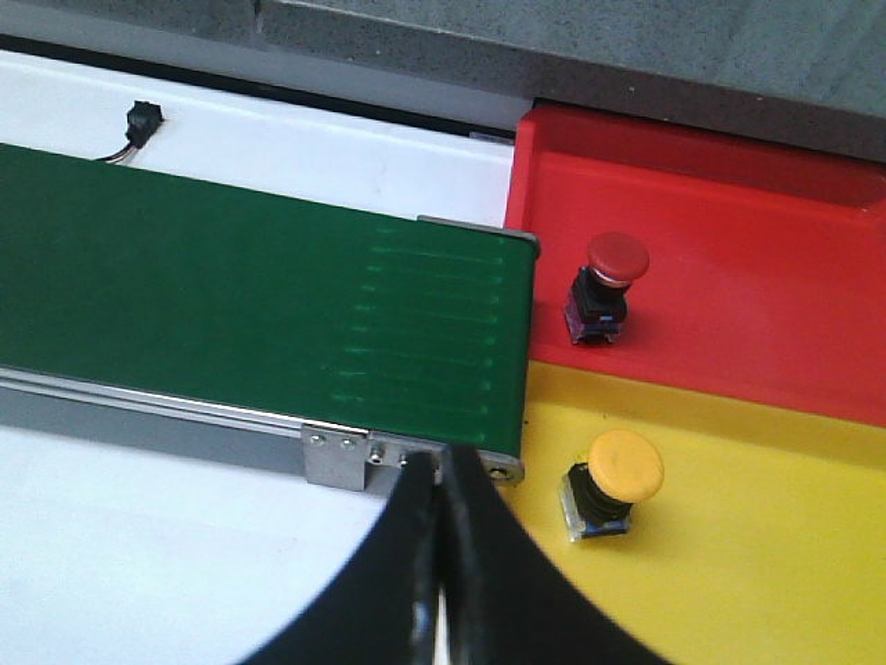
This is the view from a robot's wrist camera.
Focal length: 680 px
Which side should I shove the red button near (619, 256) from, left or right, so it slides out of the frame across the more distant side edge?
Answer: right
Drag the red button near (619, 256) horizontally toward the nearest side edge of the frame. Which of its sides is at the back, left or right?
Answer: left
